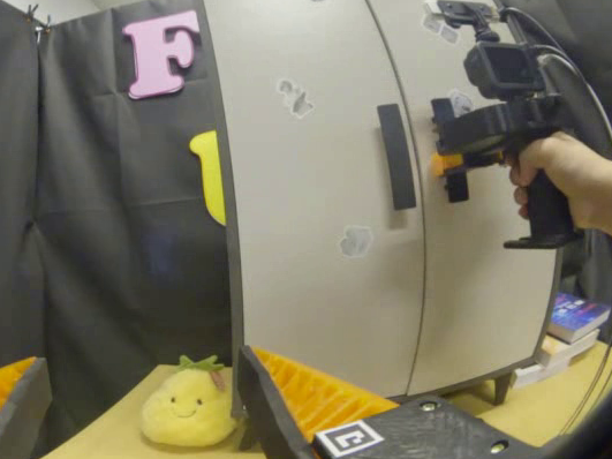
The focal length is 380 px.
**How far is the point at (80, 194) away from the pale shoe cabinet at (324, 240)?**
~942mm

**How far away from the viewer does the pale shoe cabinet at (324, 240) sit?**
~567mm

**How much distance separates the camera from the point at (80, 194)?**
~1068mm

